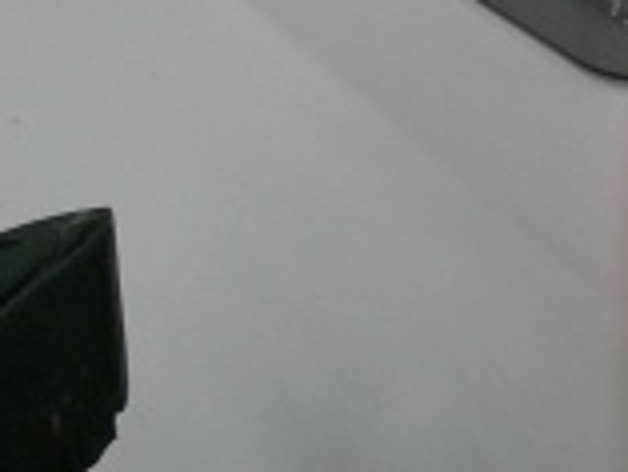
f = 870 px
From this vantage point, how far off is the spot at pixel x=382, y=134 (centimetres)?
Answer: Approximately 19.4 centimetres.
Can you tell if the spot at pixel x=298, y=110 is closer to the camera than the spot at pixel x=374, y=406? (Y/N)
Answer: N.
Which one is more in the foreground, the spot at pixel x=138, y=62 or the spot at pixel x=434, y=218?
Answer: The spot at pixel x=434, y=218.
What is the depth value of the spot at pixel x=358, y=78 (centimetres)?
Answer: Approximately 20.4 centimetres.
